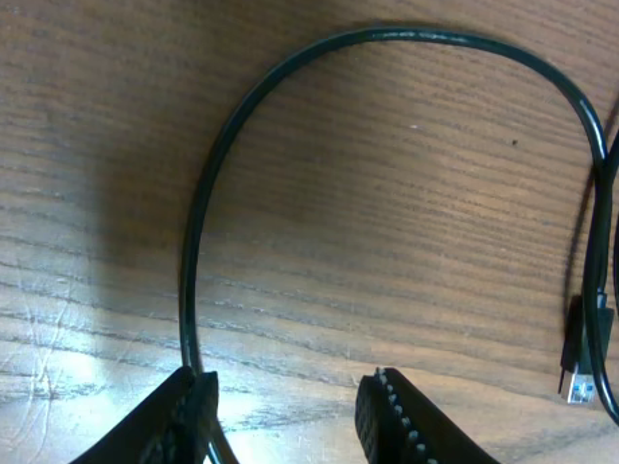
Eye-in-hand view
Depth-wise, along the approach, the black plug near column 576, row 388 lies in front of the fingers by 6.1 cm.
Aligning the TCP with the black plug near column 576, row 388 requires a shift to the right.
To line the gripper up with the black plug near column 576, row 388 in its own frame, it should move 11.8 cm to the right and 6.0 cm down.
